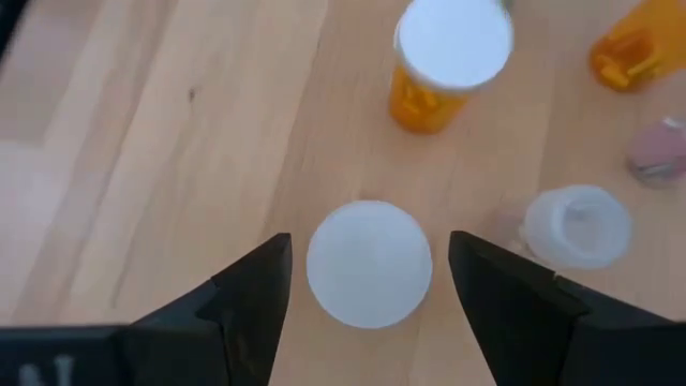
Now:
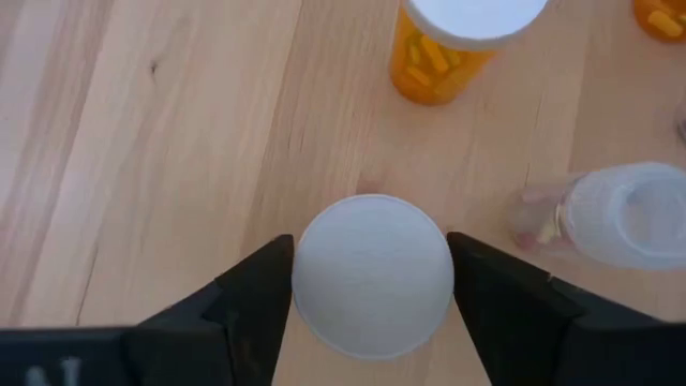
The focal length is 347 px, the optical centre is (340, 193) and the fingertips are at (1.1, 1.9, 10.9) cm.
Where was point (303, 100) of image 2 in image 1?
[316, 125]
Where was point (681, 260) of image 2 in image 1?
[609, 262]
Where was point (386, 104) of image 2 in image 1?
[385, 131]
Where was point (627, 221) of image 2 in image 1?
[569, 231]
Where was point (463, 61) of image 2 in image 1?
[447, 102]
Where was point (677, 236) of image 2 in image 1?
[606, 243]
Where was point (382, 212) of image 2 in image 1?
[377, 216]
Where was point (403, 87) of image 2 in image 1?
[399, 118]
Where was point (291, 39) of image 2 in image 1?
[307, 74]
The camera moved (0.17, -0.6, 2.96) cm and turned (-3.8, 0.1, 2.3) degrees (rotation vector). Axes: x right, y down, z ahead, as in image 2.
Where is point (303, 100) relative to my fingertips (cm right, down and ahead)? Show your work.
In image 1: (316, 125)
Lens distortion: small
With the camera's turn undone = (316, 125) rotated by (3.8, -0.1, -2.3) degrees = (312, 102)
Parallax in x = 312 − 303 = 9 px, too small to triangulate
Estimated depth ≈ 16.9 cm
Right of the camera = (x − centre x) × depth ÷ focal length = (303 − 340) × 16.9 ÷ 347 = -1.8 cm
Down from the camera = (y − centre y) × depth ÷ focal length = (100 − 193) × 16.9 ÷ 347 = -4.5 cm
Offset = (right, down, depth) − fingertips = (-1.8, -4.5, 16.9) − (1.1, 1.9, 10.9) = (-2.9, -6.4, 6.0) cm
Is that point where the fingertips would close? no
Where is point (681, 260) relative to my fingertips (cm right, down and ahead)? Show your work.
In image 1: (609, 262)
Lens distortion: small
With the camera's turn undone = (609, 262) rotated by (3.8, -0.1, -2.3) degrees = (607, 228)
Parallax in x = 607 − 681 = -74 px
Pixels from centre = 607 − 340 = 267 px
Depth = (focal length × move right − pixels from centre × move ahead) ÷ parallax = (347 × 0.17 − 267 × 2.96) ÷ (-74) = (58.99 − 790.32) ÷ (-74) = -731.33 ÷ (-74) = 9.9 cm
Right of the camera = (x − centre x) × depth ÷ focal length = (681 − 340) × 9.9 ÷ 347 = 9.7 cm
Down from the camera = (y − centre y) × depth ÷ focal length = (260 − 193) × 9.9 ÷ 347 = 1.9 cm
Offset = (right, down, depth) − fingertips = (9.7, 1.9, 9.9) − (1.1, 1.9, 10.9) = (8.6, 0.0, -1.0) cm
Is that point where the fingertips would close? no
